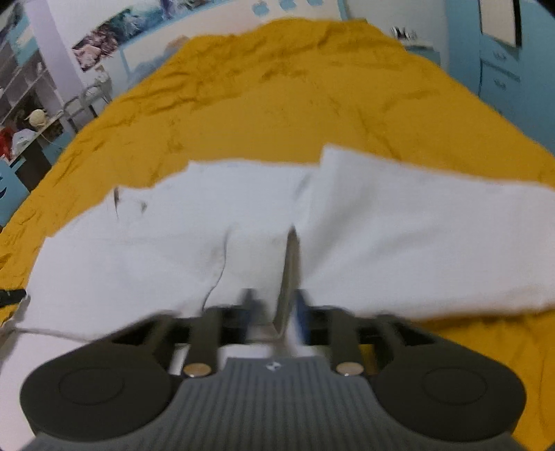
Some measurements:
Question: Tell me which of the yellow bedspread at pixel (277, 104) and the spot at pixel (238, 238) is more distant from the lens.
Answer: The yellow bedspread at pixel (277, 104)

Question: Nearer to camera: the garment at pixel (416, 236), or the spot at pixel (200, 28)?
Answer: The garment at pixel (416, 236)

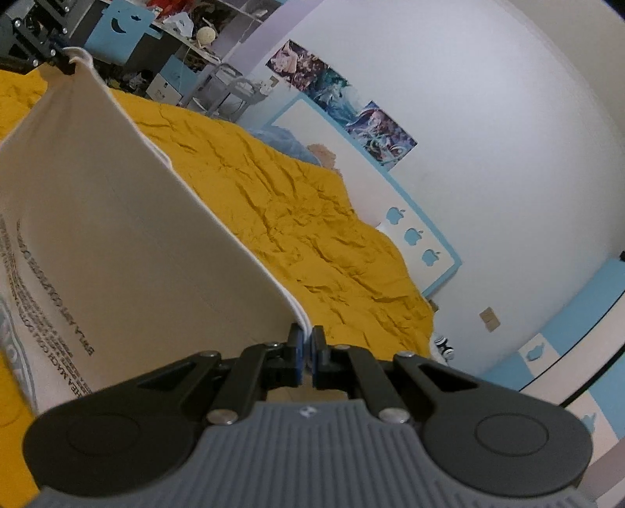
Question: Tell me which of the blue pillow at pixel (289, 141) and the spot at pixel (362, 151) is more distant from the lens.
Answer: The spot at pixel (362, 151)

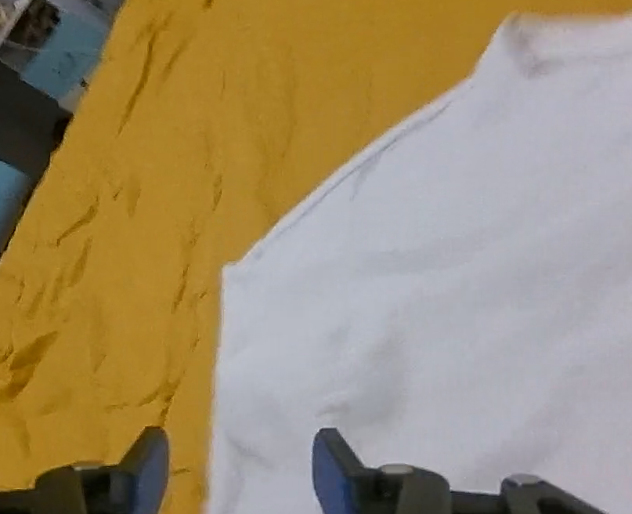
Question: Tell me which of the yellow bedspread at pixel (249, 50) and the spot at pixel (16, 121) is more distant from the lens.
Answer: The spot at pixel (16, 121)

